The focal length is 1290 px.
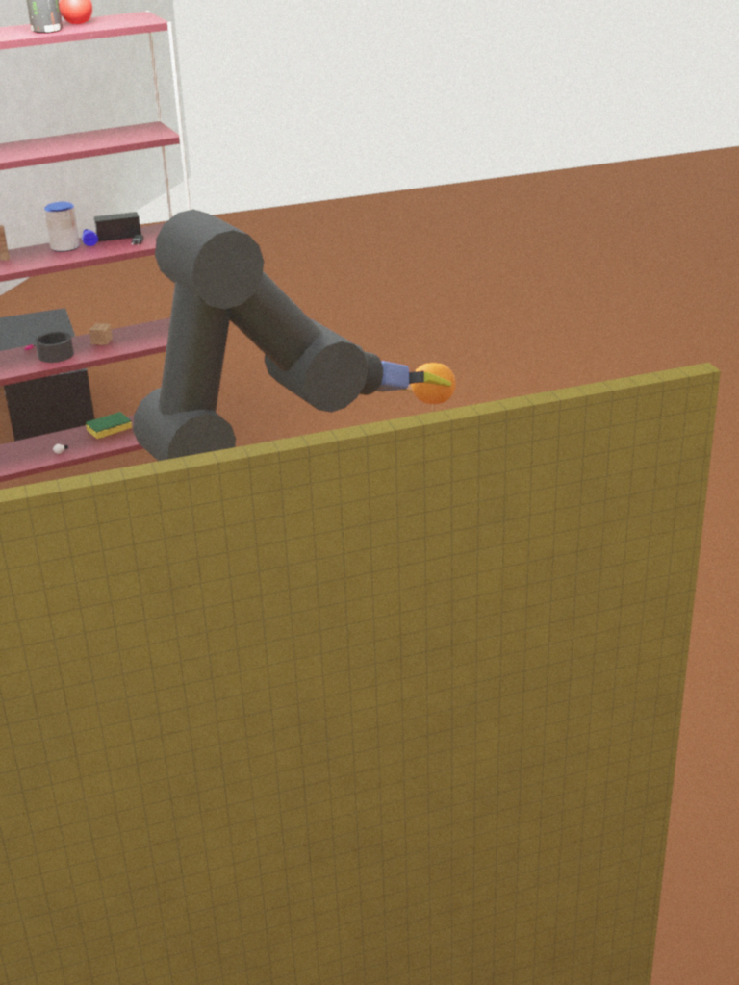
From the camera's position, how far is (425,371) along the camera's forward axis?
2.056m

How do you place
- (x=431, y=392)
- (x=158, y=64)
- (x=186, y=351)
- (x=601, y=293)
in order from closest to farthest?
(x=186, y=351) → (x=431, y=392) → (x=601, y=293) → (x=158, y=64)

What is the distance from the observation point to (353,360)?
6.064 feet

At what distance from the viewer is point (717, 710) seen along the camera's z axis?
2.894 metres

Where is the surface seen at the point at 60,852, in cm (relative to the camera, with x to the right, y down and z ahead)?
(-27.9, 32.6, 116.3)

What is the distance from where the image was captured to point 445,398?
6.788ft

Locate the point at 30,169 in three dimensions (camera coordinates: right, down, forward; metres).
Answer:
(-1.414, -1.346, 5.364)

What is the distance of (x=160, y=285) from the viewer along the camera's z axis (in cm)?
533.8

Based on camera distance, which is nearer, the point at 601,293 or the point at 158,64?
the point at 601,293

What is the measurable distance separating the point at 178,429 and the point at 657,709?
2.566 ft

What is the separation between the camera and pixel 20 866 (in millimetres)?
1155

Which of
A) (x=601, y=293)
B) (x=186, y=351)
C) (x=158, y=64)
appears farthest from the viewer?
(x=158, y=64)

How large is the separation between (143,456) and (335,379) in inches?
90.06

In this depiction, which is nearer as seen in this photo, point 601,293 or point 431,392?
point 431,392

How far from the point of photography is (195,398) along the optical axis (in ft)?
5.881

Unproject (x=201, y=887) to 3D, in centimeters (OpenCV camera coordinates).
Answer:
(-16.2, 38.0, 123.8)

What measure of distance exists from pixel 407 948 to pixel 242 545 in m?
0.559

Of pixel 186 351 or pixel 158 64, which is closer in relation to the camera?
pixel 186 351

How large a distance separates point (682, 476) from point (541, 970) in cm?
63.2

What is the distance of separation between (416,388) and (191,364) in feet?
1.427

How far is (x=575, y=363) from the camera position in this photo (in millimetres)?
4536

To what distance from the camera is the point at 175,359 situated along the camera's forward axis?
1777mm

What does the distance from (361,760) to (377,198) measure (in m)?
5.319
